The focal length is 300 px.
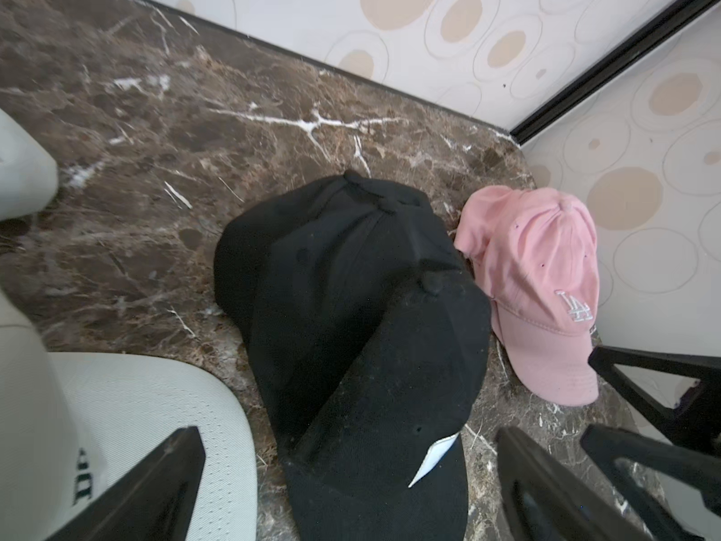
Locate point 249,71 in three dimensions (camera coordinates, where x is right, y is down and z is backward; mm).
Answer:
(-119, -198, -315)

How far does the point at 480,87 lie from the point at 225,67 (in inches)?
17.52

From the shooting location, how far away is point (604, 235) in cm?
59.2

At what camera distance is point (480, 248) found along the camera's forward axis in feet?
1.276

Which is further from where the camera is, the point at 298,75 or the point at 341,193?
the point at 298,75

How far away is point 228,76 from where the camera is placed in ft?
0.979

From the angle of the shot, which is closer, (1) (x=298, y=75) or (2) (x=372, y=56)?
(1) (x=298, y=75)

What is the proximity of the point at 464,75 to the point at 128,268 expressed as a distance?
0.551 meters

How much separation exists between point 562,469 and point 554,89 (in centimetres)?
72.5

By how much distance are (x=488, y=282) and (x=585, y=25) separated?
43.9 centimetres

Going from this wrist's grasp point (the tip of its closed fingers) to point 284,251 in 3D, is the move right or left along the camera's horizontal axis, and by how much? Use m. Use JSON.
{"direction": "left", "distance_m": 0.041}

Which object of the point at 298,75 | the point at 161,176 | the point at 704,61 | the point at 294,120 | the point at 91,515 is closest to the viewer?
the point at 91,515

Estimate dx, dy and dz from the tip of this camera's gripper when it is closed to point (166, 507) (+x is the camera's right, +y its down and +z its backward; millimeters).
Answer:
(-46, 8, 19)

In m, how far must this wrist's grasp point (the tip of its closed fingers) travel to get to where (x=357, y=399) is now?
0.059

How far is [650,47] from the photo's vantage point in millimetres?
519

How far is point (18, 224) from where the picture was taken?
0.176 metres

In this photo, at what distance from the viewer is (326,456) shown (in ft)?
0.506

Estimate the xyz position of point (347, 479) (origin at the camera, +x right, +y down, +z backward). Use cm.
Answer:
(-0.7, 10.5, -16.3)

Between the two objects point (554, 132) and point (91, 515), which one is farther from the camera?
point (554, 132)

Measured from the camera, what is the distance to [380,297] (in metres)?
0.188

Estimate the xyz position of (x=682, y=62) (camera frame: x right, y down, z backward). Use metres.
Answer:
(0.509, -0.308, -0.502)

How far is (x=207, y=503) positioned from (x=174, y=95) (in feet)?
0.973

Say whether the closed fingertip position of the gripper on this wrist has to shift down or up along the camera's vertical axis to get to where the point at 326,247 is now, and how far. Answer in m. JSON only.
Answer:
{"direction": "up", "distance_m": 0.063}

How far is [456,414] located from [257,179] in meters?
0.240

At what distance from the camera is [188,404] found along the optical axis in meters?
0.190

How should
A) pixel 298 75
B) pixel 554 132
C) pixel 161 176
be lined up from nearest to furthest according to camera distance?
1. pixel 161 176
2. pixel 298 75
3. pixel 554 132

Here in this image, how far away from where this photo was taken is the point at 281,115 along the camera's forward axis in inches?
12.58
